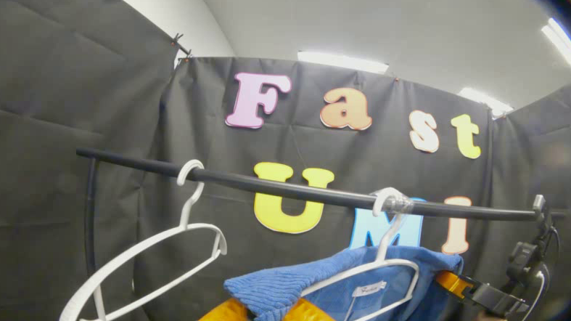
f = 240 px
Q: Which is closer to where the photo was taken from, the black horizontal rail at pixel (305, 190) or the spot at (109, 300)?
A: Should be the black horizontal rail at pixel (305, 190).
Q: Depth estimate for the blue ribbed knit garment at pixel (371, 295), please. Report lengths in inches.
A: It's roughly 10.2 inches from the lens.
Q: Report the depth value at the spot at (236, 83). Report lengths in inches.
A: Approximately 44.2 inches.
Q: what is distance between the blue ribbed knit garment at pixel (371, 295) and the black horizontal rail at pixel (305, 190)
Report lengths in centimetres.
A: I get 20.1 centimetres.
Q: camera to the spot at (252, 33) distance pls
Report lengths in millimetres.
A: Maybe 2732 millimetres.
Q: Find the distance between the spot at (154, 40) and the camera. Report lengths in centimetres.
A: The spot at (154, 40) sits about 100.3 centimetres away.
